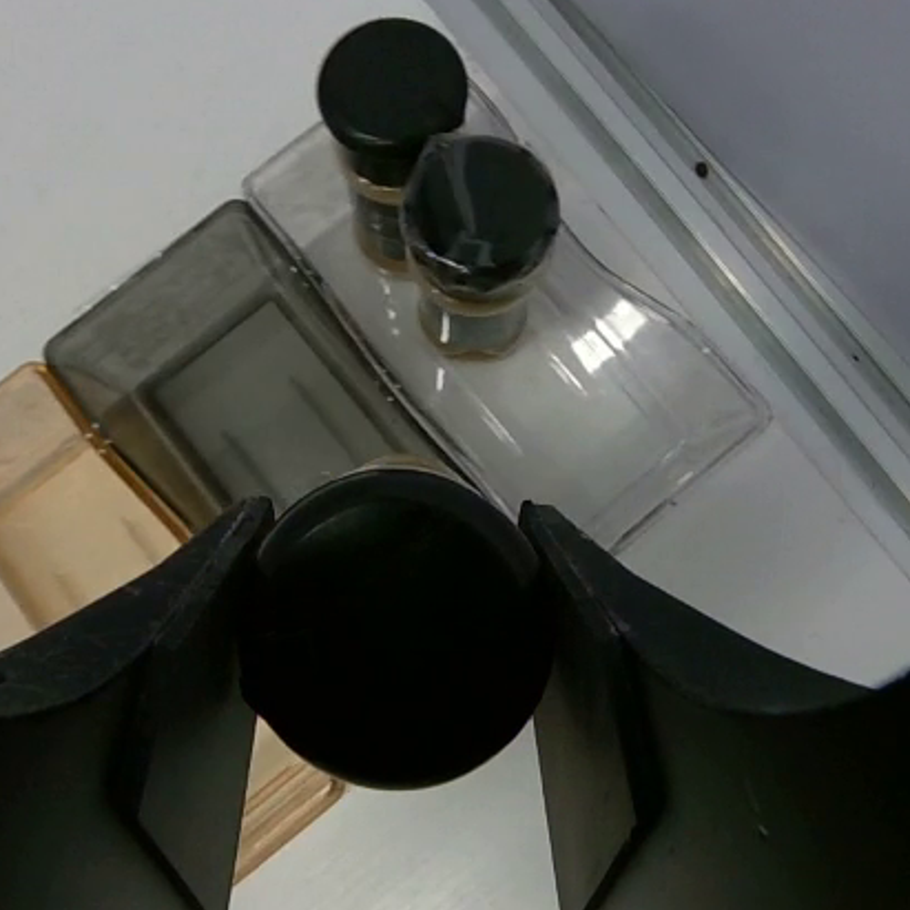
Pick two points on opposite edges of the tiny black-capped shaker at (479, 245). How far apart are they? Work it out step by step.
Real size ≈ 3.6 cm
Endpoints: (408, 245), (550, 245)
Size in pixels = 550 - 408 = 142 px
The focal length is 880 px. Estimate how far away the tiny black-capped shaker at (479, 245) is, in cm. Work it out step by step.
Distance = focal length * real size / size in pixels = 880 * 3.6 / 142 = 22.3 cm
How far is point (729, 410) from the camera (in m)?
0.317
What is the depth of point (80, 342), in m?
0.267
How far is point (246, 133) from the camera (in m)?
0.347
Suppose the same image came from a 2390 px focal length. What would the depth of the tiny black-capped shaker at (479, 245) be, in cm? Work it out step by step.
Distance = focal length * real size / size in pixels = 2390 * 3.6 / 142 = 60.6 cm
